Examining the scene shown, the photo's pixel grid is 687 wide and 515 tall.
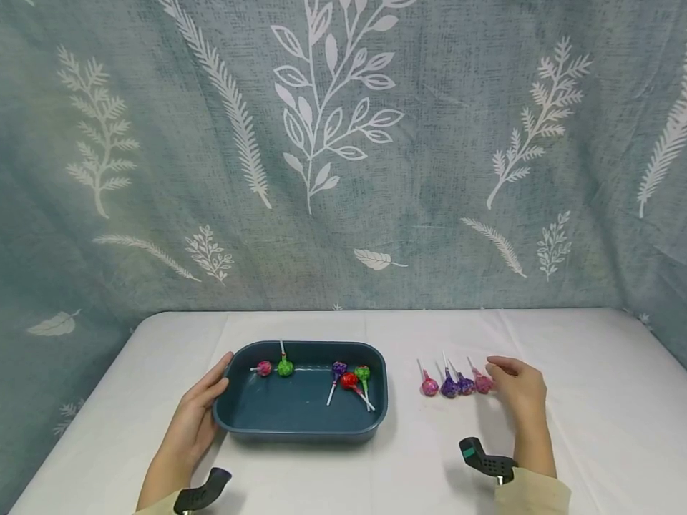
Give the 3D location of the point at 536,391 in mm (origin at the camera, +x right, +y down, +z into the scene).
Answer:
(254, 195, 456)

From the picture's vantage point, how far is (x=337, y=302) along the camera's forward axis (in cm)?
73.7

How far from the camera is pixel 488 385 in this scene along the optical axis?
1.839ft

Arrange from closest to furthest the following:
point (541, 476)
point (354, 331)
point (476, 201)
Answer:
point (541, 476)
point (476, 201)
point (354, 331)

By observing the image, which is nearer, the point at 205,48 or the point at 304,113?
the point at 205,48

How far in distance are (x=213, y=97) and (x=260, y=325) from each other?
45.3 centimetres

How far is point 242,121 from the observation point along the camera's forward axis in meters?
0.475

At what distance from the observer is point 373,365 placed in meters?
0.577

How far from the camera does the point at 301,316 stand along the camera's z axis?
28.74 inches

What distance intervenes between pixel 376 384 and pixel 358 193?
1.117 ft

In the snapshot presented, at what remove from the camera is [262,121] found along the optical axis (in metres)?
0.463

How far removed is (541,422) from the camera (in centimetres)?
43.0

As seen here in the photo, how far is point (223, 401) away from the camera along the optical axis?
566 mm

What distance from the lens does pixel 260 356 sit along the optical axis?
0.602 meters

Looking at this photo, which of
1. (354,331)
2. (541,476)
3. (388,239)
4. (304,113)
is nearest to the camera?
(541,476)

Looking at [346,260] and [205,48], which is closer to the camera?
[205,48]

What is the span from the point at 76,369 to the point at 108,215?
11.30 inches

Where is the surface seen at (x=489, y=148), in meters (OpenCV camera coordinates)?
(0.204, -0.169, 0.489)

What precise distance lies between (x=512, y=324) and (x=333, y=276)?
1.227 ft

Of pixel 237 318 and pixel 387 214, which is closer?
pixel 387 214

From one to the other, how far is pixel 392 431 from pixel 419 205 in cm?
38.9

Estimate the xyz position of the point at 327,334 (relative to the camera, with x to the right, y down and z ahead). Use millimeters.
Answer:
(-31, 163, 672)

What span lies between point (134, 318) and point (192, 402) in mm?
340
